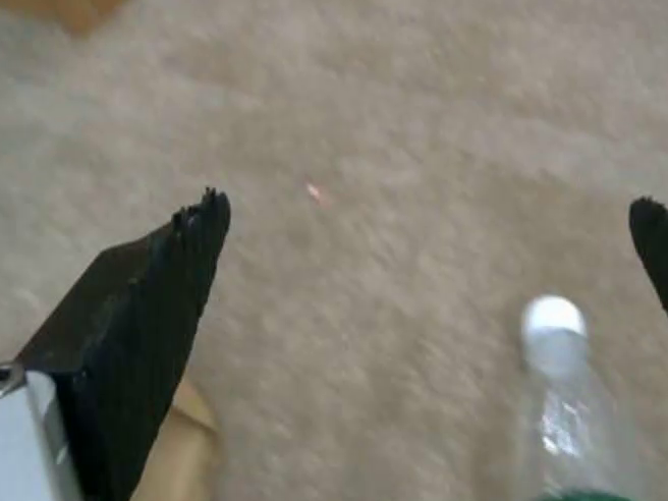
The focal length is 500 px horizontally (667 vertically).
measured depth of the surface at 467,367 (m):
0.29
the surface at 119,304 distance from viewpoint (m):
0.09
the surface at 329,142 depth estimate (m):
0.40
